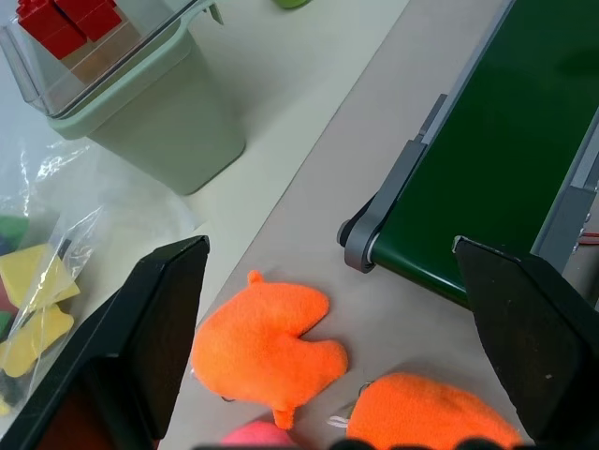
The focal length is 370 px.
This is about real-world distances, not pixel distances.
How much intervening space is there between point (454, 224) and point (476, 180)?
1.28 inches

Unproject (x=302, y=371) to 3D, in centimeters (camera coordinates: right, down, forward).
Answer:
(0.2, 9.7, 24.6)

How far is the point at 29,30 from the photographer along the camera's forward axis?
11.31 inches

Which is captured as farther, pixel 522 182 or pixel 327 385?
pixel 327 385

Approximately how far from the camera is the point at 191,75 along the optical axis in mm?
296

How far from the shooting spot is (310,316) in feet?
0.901

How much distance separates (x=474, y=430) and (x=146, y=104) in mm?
310

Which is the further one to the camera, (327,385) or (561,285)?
(327,385)

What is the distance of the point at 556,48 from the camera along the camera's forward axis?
0.241 metres

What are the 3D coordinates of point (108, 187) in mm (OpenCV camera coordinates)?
(-216, -45, 413)

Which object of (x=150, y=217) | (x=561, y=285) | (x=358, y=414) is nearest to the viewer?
(x=561, y=285)

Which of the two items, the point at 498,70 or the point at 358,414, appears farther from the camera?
the point at 498,70

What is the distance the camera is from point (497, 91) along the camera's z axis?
9.63 inches

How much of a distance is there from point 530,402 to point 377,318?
20.3 cm

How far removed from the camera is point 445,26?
14.77 inches

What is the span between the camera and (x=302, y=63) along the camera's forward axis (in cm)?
43.0

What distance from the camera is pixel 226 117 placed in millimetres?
353

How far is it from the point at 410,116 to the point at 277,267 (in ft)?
0.607

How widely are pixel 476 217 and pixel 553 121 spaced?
0.254 feet

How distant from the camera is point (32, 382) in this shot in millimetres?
339

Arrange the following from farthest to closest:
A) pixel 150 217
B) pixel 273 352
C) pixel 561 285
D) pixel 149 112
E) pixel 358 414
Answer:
pixel 150 217
pixel 149 112
pixel 273 352
pixel 358 414
pixel 561 285

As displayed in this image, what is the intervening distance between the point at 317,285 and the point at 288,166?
0.131m

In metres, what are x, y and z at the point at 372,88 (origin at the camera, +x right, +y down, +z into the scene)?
(0.075, -0.141, 0.374)
